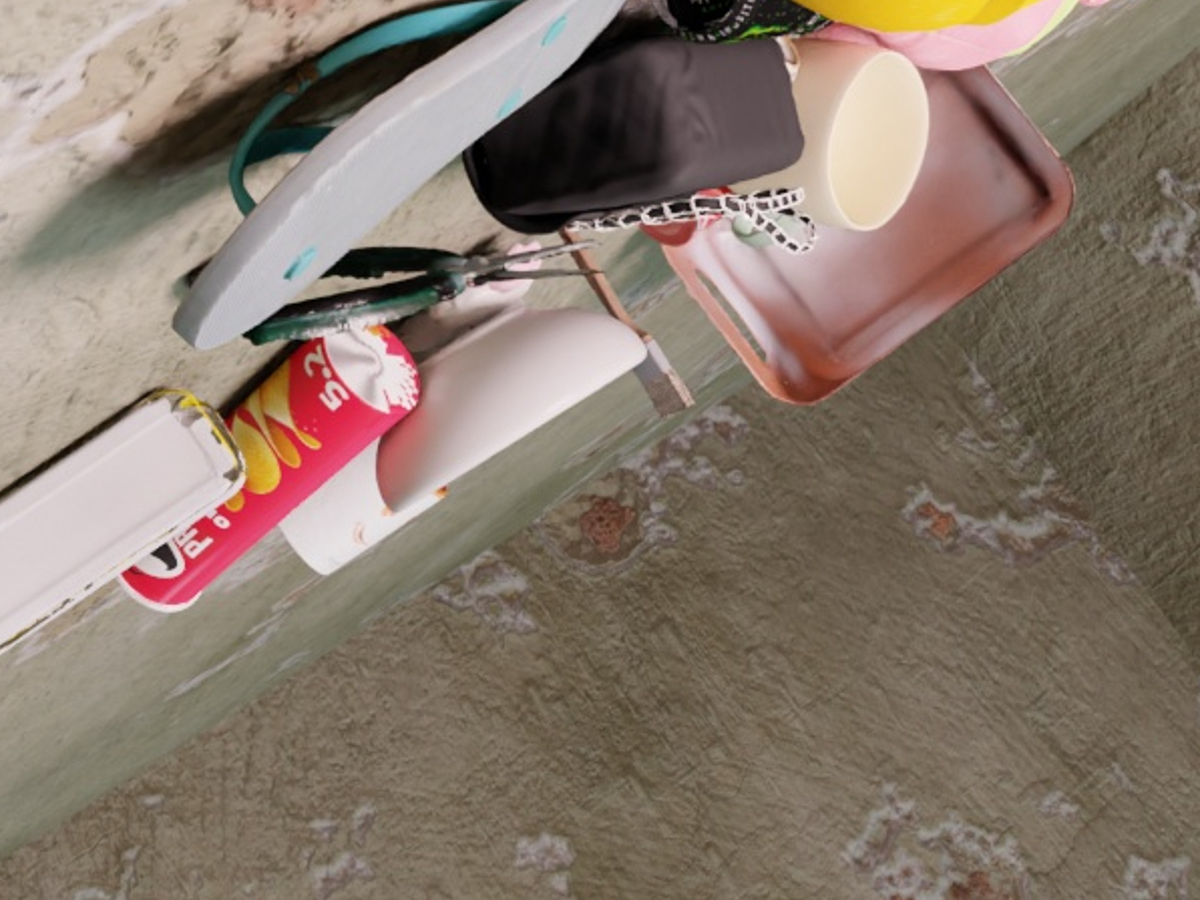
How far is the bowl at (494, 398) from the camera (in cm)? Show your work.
Edge pixels: (378, 487), (631, 327)
Real size across the line of sight ≈ 17.4 cm
Size in the image = √((631 - 378)² + (487 - 327)²) = 299 px
Focal length ≈ 1840 px
Distance from the camera = focal length × real size / size in the image = 1840 × 17.4 / 299 = 107.1 cm
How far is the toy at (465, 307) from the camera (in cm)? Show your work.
Edge pixels: (416, 359), (537, 241)
Real size across the line of sight ≈ 10.1 cm
Size in the image = √((537 - 416)² + (359 - 241)²) = 169 px
Distance from the camera = focal length × real size / size in the image = 1840 × 10.1 / 169 = 110.0 cm
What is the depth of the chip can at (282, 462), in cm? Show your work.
Edge pixels: (122, 584), (400, 340)
Real size across the line of sight ≈ 21.3 cm
Size in the image = √((400 - 122)² + (584 - 340)²) = 370 px
Distance from the camera = focal length × real size / size in the image = 1840 × 21.3 / 370 = 105.9 cm
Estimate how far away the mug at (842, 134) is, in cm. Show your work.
Edge pixels: (887, 49), (817, 225)
Real size across the line of sight ≈ 10.3 cm
Size in the image = √((887 - 817)² + (225 - 49)²) = 189 px
Distance from the camera = focal length × real size / size in the image = 1840 × 10.3 / 189 = 100.3 cm
